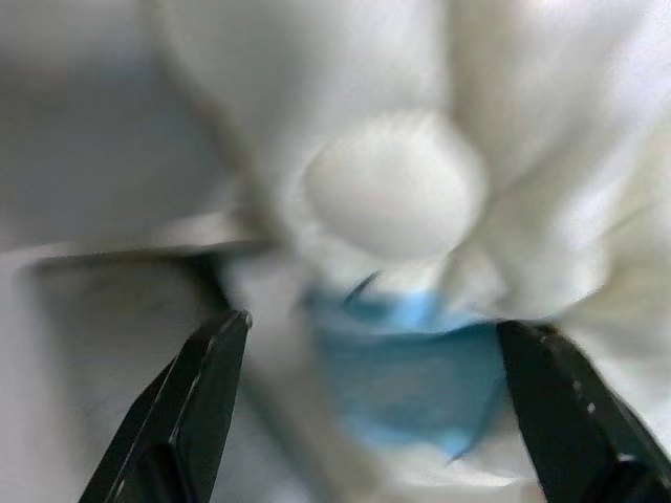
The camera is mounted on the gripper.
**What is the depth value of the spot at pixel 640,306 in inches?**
around 3.4 inches

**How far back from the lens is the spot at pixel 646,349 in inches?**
around 3.5 inches

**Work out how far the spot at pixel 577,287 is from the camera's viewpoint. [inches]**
around 3.3 inches

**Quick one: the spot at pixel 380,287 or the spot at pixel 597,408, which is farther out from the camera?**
the spot at pixel 380,287

